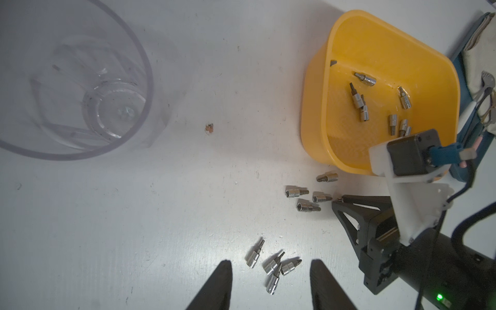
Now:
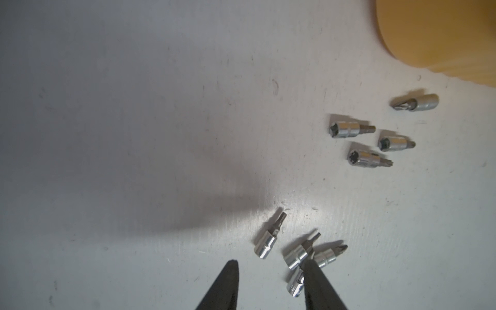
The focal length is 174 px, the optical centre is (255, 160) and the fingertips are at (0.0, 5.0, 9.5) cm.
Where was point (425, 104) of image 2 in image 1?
[332, 178]
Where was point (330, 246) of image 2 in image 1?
[291, 260]
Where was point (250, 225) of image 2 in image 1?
[244, 248]
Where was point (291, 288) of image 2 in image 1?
[268, 289]
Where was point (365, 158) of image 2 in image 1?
[304, 207]
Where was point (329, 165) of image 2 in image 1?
[287, 212]
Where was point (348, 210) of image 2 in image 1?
[300, 237]
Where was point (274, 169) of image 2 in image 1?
[257, 215]
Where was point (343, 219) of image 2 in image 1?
[298, 243]
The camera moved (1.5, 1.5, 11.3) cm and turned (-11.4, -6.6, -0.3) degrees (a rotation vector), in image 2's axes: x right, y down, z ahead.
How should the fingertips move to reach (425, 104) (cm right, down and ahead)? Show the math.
Same point in image 1: (332, 178)
Lens distortion: small
Corrected for the turn = (332, 178) rotated by (11.4, 6.6, 0.3) degrees = (357, 144)
Parallax in x = 357 - 425 = -68 px
Pixels from centre = 357 - 255 = 102 px
Depth = (focal length * move right - pixels from centre * move ahead) / parallax = (174 * 1.5 - 102 * 11.3) / (-68) = (261 - 1152.6) / (-68) = -891.6 / (-68) = 13.1 cm
Right of the camera = (x - centre x) * depth / focal length = (425 - 255) * 13.1 / 174 = 12.8 cm
Down from the camera = (y - centre y) * depth / focal length = (104 - 160) * 13.1 / 174 = -4.2 cm
From the fingertips = (right, down, depth) - fingertips = (12.8, -4.2, 13.1) - (0.0, 5.0, 9.5) = (12.8, -9.2, 3.6) cm
Between the fingers? no
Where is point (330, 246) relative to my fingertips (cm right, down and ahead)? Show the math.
Same point in image 1: (291, 260)
Lens distortion: small, but non-square pixels can throw off triangulation
Estimated depth ~ 14.8 cm
Right of the camera ~ 6.3 cm
Down from the camera ~ 6.8 cm
From the fingertips = (right, down, depth) - fingertips = (6.3, 6.8, 14.8) - (0.0, 5.0, 9.5) = (6.3, 1.8, 5.3) cm
Between the fingers? no
